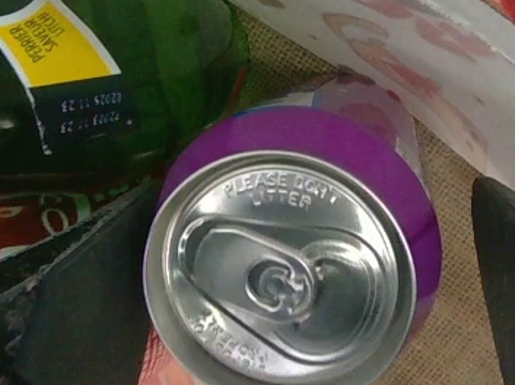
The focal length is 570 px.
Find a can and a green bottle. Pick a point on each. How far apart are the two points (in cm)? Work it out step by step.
Can: pixel (295, 253), depth ≈ 10.5 cm
Green bottle: pixel (16, 70), depth ≈ 10.1 cm
Offset across the image ≈ 6.0 cm
Depth offset = 10.5 - 10.1 = 0.4 cm
Total distance = √(offset across the image² + depth offset²) = √(6.0² + 0.4²) = 6.0 cm
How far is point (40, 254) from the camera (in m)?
0.095
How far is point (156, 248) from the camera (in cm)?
10.9
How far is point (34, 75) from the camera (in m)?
0.104
